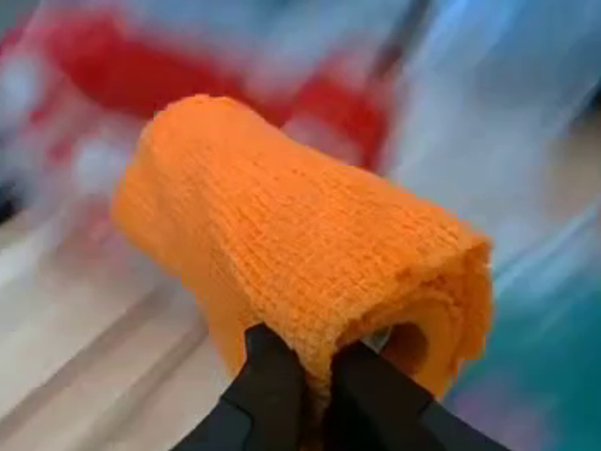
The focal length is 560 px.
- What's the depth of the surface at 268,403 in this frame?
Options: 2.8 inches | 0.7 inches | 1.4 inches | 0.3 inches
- 2.8 inches
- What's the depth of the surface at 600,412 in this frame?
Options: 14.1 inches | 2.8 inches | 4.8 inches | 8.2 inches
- 14.1 inches
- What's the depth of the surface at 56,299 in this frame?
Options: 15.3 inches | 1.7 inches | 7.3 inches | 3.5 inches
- 15.3 inches
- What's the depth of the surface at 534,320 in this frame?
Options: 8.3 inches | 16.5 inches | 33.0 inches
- 16.5 inches
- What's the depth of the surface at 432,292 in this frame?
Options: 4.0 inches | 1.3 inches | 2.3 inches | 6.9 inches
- 4.0 inches
